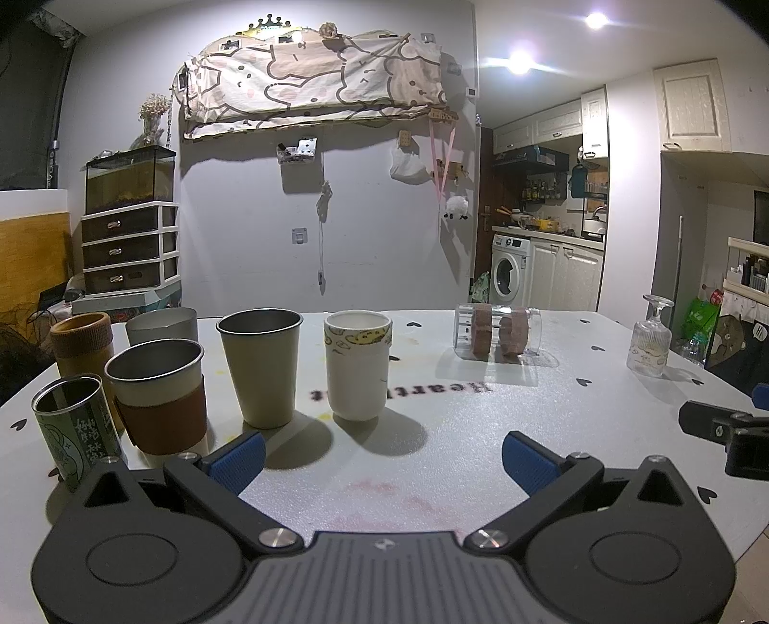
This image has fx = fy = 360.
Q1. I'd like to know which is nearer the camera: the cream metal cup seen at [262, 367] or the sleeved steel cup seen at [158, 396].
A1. the sleeved steel cup

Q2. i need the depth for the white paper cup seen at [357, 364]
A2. 31.3 centimeters

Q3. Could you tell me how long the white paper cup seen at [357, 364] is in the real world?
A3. 10.8 centimeters

